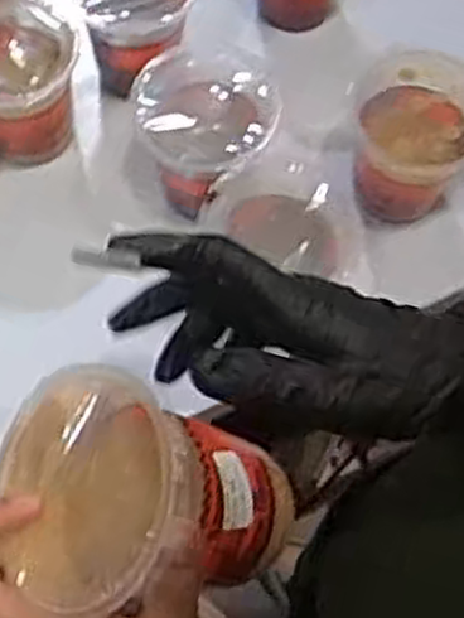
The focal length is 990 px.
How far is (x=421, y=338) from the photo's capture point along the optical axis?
434mm

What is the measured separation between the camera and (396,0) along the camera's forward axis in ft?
2.470

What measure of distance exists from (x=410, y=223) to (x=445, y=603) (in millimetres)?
265

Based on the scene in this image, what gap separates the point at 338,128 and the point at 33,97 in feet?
0.731

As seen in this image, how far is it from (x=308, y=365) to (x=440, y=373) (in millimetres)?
59

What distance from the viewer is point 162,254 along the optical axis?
423 mm

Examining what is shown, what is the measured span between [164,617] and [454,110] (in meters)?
0.399

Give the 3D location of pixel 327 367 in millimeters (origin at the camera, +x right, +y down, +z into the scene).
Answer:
(39, 23, 409)

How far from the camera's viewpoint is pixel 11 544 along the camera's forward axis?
37.6 centimetres

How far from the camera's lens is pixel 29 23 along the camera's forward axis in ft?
2.087

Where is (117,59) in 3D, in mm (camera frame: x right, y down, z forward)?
(-76, -167, 652)

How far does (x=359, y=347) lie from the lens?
0.420 m

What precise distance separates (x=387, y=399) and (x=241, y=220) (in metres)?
0.220

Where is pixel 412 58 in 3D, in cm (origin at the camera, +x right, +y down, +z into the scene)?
(11.3, -15.7, 61.5)

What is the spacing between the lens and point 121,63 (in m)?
0.654

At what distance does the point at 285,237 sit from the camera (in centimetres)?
60.8

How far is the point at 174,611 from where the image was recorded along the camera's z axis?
1.112 ft
